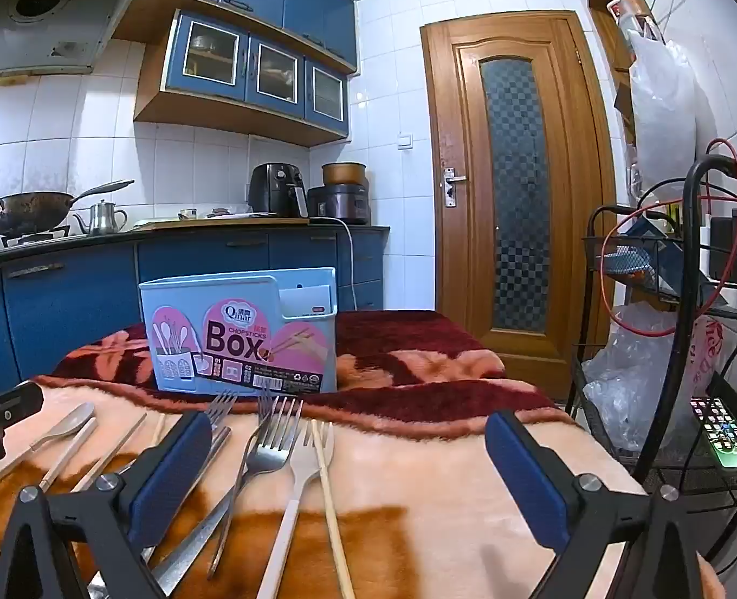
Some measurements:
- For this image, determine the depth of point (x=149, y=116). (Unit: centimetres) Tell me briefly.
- Seen from the camera, point (x=149, y=116) lies at a depth of 99.3 centimetres.
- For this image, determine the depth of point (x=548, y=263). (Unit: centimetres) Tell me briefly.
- Seen from the camera, point (x=548, y=263) lies at a depth of 128.8 centimetres.
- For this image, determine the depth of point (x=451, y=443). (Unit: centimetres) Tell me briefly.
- Seen from the camera, point (x=451, y=443) lies at a depth of 20.3 centimetres.
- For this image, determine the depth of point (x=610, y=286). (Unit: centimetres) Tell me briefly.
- Seen from the camera, point (x=610, y=286) lies at a depth of 115.3 centimetres.
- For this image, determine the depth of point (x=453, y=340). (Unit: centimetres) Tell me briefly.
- Seen from the camera, point (x=453, y=340) lies at a depth of 42.9 centimetres.
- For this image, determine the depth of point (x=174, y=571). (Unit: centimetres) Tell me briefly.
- Seen from the camera, point (x=174, y=571) lies at a depth of 8.9 centimetres.
